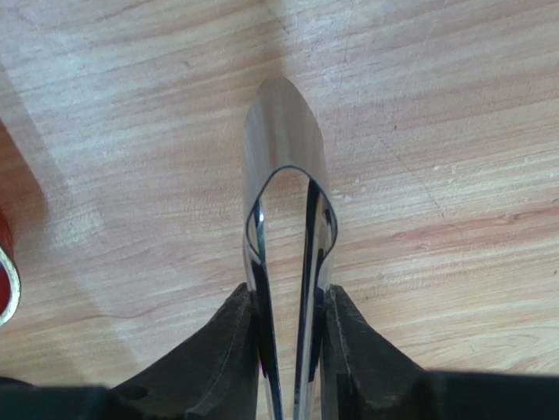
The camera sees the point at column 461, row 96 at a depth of 15.1 cm.
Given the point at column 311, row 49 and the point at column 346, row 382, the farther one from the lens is the point at column 311, row 49.
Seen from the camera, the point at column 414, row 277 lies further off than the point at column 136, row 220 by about 3.0 cm.
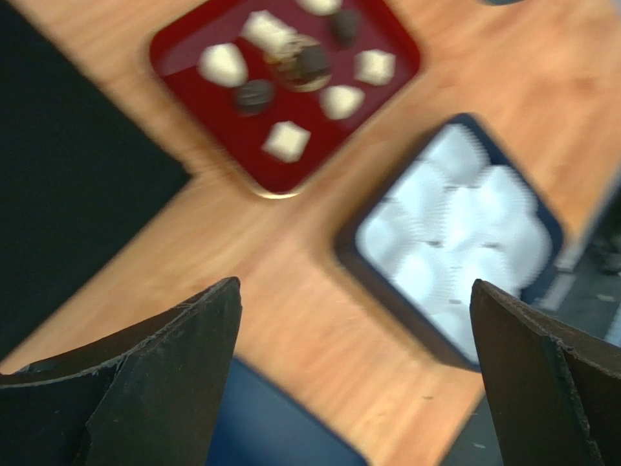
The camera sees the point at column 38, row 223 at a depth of 31.0 cm.
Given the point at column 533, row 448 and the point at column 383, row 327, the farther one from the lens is the point at column 383, row 327.
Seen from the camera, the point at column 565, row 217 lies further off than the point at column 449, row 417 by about 8.4 cm.
